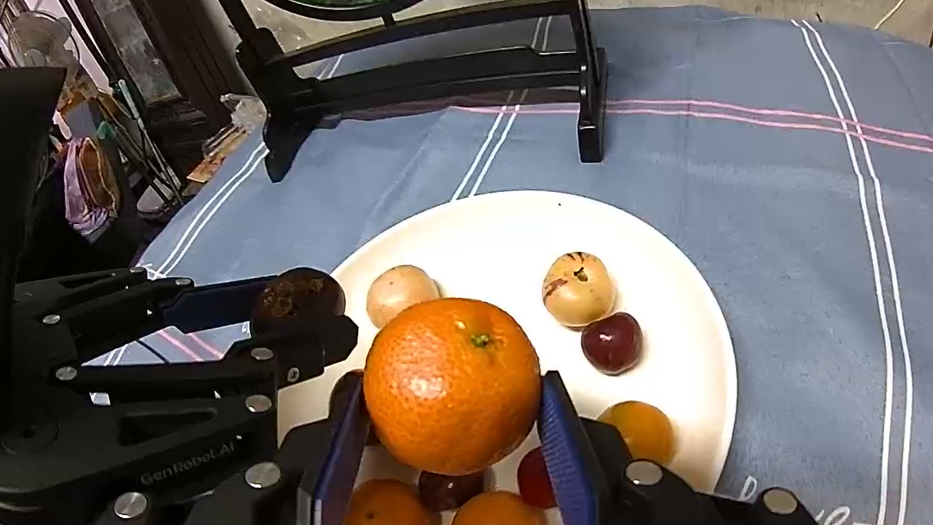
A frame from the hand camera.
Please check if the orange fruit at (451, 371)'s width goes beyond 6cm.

Nope.

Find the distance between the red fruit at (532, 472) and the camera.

19.1cm.

